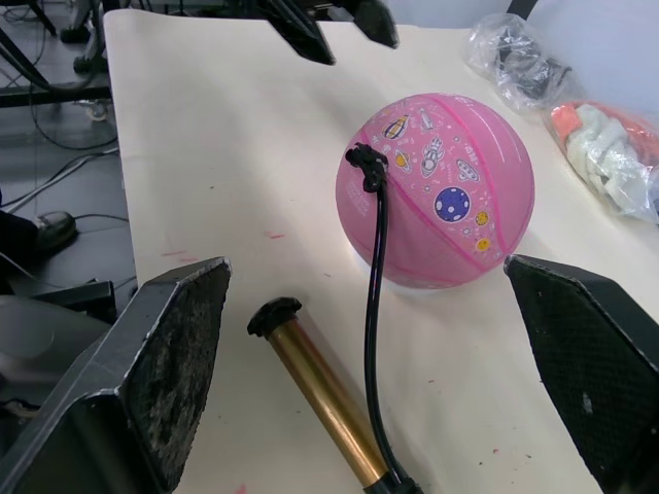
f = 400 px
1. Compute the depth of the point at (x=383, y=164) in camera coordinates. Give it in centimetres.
29.8 centimetres
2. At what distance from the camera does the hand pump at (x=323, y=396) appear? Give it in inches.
11.7 inches
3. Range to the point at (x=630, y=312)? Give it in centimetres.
6.6 centimetres
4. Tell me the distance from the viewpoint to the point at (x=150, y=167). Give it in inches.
17.6 inches
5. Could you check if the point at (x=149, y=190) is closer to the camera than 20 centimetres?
No
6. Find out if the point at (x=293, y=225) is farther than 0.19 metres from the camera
Yes
